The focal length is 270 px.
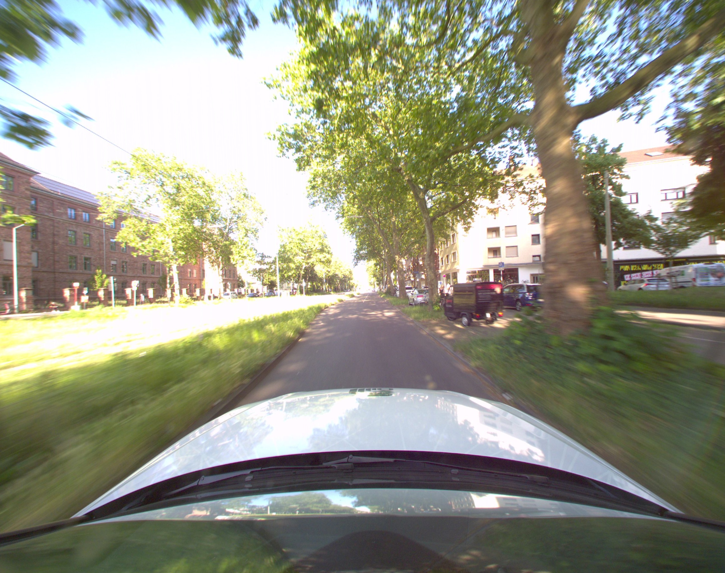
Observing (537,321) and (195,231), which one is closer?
(537,321)

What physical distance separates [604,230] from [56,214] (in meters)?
67.1

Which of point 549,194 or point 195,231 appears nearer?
point 549,194

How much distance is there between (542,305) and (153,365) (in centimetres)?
684

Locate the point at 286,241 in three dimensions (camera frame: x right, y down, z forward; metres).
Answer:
(-19.42, -10.36, 65.22)

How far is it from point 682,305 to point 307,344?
1687cm

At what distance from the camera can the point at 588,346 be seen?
3620mm

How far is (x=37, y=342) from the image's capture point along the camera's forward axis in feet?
26.3

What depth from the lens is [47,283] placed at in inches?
1494

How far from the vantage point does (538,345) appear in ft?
14.5

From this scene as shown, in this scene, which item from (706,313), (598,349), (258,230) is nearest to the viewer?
(598,349)

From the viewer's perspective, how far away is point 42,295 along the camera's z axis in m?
37.2

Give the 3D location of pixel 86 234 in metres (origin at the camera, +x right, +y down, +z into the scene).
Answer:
(-45.00, -8.00, 43.48)

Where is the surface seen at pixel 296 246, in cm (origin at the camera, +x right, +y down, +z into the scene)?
(-1750, -938, 6645)

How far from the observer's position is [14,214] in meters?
11.8

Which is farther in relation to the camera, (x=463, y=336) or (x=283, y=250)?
(x=283, y=250)

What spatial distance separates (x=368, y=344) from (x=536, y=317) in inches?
156

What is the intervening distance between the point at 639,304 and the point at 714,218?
469 centimetres

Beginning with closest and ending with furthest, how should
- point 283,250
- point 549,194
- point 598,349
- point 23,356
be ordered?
1. point 598,349
2. point 549,194
3. point 23,356
4. point 283,250

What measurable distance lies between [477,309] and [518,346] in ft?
16.0

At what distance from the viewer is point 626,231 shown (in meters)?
21.7

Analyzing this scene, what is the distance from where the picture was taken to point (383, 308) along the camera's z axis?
20613 mm

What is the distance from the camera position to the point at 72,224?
4129 centimetres
